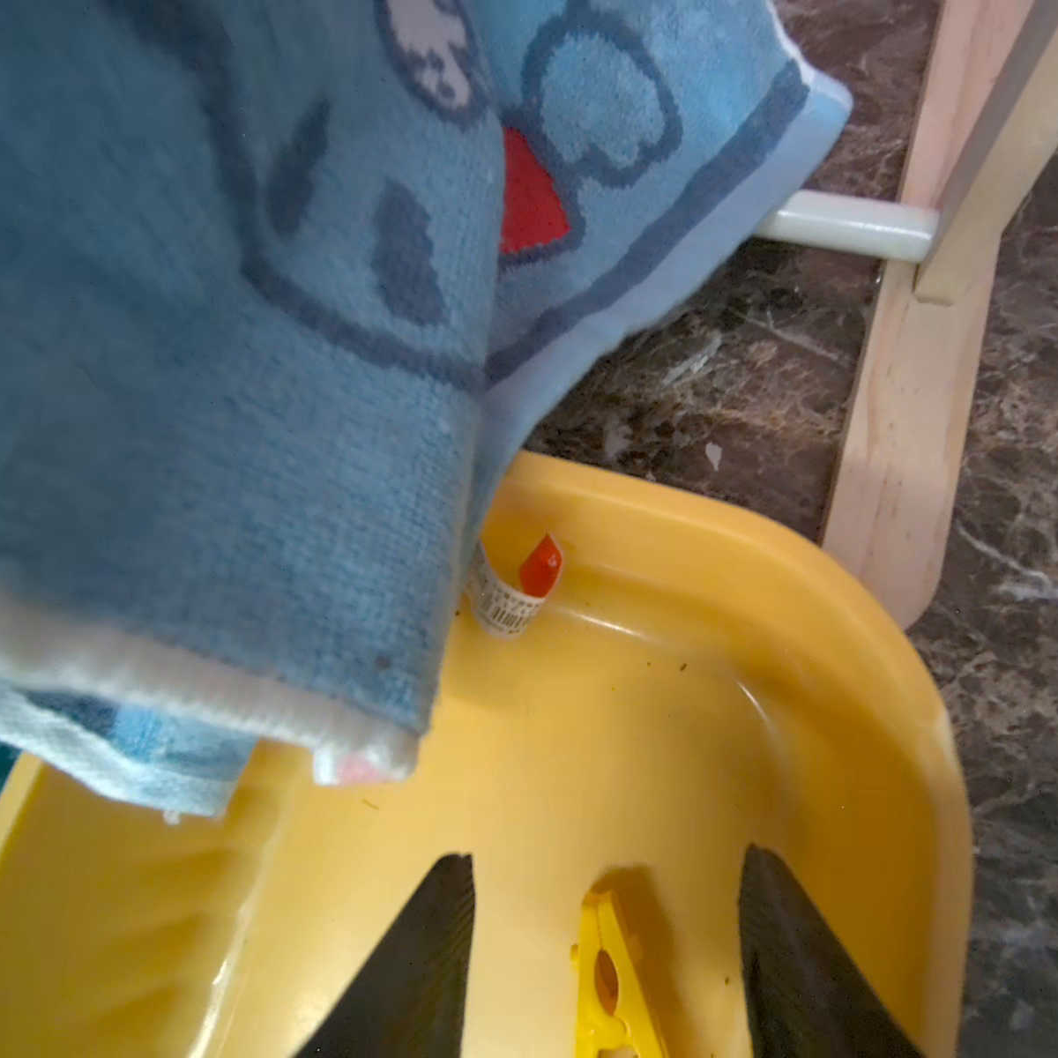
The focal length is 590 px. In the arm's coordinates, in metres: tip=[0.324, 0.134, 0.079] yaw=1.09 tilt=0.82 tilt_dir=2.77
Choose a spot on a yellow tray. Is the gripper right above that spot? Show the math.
Yellow tray: pixel (707, 707)
Going straight down, the gripper lands at: (628, 844)
Gap right in the picture ≈ 0.021 m
Gap up in the picture ≈ 0.030 m
Picture right, in the arm's axes = (cos(yaw), sin(yaw)) = (cos(1.09), sin(1.09)) = (0.462, 0.887)
Picture up, in the arm's axes = (-sin(yaw), cos(yaw)) = (-0.887, 0.462)
Move = gap right · picture right + gap up · picture up = 0.021 · (0.462, 0.887) + 0.030 · (-0.887, 0.462) = (-0.017, 0.032) m
Goal = tip + move = (0.324, 0.134) + (-0.017, 0.032) = (0.307, 0.166) m
Length of the move = √((-0.017)² + 0.032²) = 0.036 m
Lined up (within 0.02 m)? 0.036 ≥ 0.02, so no
